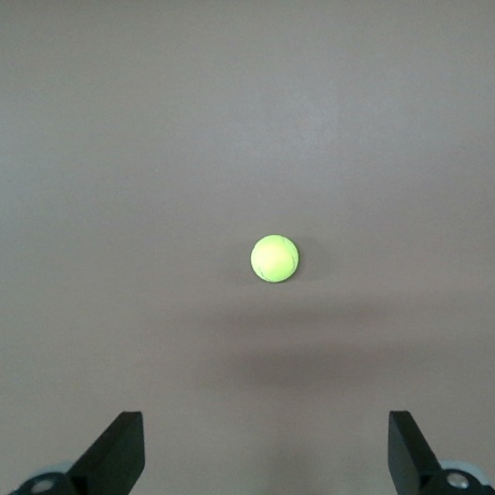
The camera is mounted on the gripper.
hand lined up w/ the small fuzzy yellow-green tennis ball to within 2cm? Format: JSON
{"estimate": false}
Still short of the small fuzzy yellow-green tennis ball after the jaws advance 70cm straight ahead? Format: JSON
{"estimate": false}
